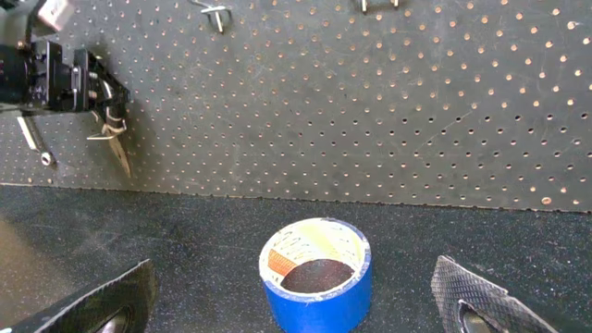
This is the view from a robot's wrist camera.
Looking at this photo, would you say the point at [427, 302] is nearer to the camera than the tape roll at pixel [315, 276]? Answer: yes
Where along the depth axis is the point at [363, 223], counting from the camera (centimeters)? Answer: approximately 33.7 centimeters
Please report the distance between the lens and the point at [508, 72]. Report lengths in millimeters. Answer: approximately 268 millimeters
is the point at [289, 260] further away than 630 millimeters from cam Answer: no
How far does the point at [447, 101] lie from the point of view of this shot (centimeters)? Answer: approximately 29.5 centimeters
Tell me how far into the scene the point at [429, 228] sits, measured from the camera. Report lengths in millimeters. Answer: approximately 315 millimeters
